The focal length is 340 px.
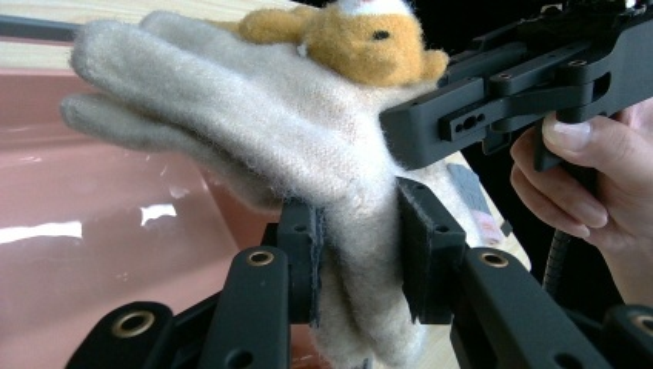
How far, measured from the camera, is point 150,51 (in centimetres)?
10.6

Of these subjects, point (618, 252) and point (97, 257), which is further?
point (97, 257)

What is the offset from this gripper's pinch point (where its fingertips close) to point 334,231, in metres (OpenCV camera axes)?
(-0.007, 0.005, -0.025)

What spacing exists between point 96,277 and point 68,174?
0.077m

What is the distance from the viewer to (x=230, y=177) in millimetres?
101

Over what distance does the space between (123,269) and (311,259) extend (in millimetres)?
209

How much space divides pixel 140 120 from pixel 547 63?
147 mm

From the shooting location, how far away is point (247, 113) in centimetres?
10.8

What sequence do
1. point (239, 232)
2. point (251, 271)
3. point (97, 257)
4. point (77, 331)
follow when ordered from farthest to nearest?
point (239, 232) → point (97, 257) → point (77, 331) → point (251, 271)

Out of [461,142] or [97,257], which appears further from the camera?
[97,257]

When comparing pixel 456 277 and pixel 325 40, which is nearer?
pixel 456 277

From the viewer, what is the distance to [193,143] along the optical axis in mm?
114

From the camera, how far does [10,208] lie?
20.7 cm

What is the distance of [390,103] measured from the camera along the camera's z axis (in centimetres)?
12.4

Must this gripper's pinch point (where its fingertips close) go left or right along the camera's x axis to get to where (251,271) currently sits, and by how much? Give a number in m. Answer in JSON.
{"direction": "left", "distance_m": 0.024}

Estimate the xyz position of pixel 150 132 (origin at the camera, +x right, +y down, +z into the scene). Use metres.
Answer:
(-0.061, -0.018, 0.116)

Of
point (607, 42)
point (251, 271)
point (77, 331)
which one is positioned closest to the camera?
point (251, 271)

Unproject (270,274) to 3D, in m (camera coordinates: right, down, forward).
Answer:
(-0.011, 0.017, 0.063)

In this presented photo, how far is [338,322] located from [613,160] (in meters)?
0.135

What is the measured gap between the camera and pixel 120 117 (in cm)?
11.7

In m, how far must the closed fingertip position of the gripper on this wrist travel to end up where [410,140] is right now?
0.031

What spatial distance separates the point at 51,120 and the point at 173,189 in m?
0.095

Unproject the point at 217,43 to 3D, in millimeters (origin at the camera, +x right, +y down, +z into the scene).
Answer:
(-40, -52, 123)

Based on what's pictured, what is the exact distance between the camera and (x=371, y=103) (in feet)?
0.396

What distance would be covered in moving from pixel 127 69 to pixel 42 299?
173mm

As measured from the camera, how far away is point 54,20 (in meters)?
0.288

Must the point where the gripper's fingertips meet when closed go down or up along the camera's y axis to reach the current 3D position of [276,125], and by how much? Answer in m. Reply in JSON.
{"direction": "up", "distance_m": 0.027}
